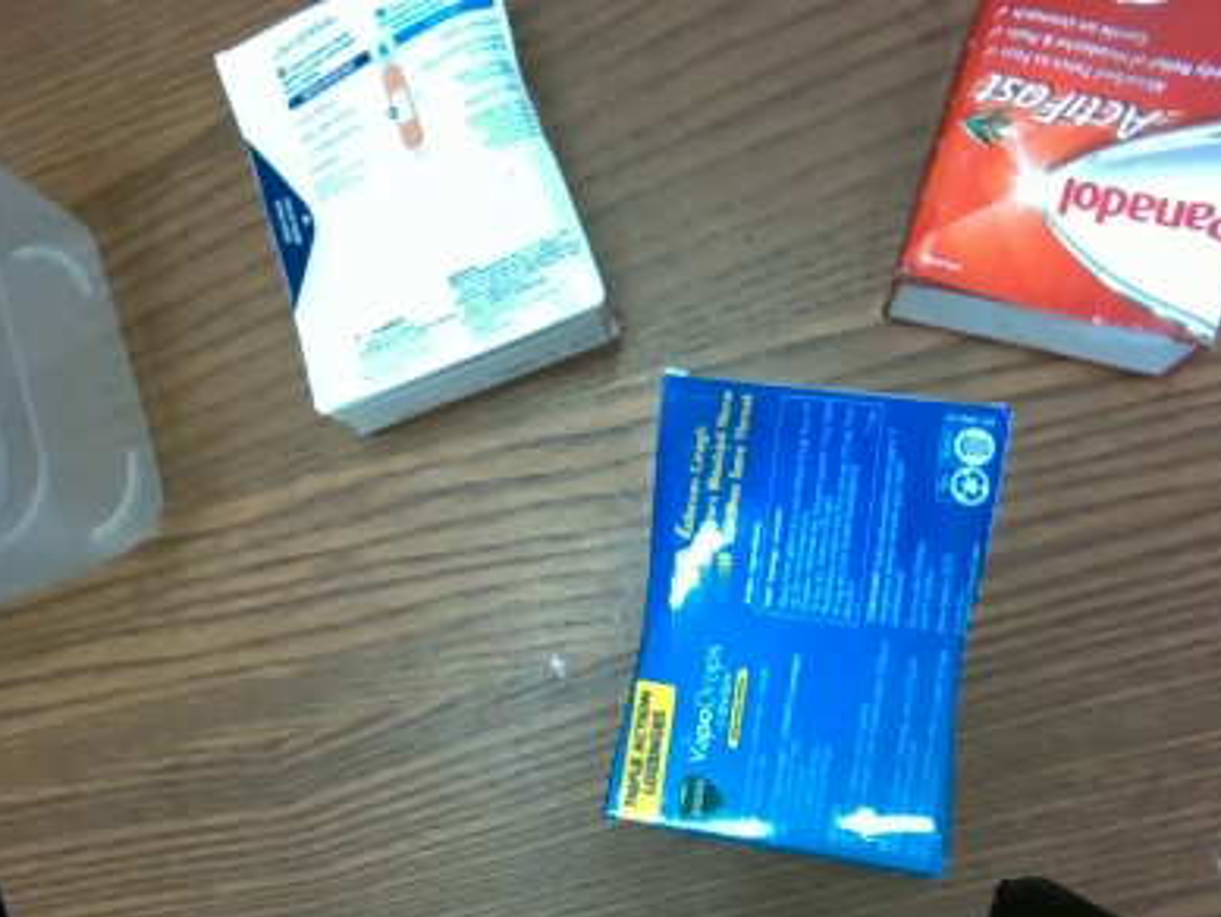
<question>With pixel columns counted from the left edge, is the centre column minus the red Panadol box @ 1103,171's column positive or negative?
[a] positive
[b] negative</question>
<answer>b</answer>
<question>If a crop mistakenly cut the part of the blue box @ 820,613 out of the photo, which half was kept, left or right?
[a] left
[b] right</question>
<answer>a</answer>
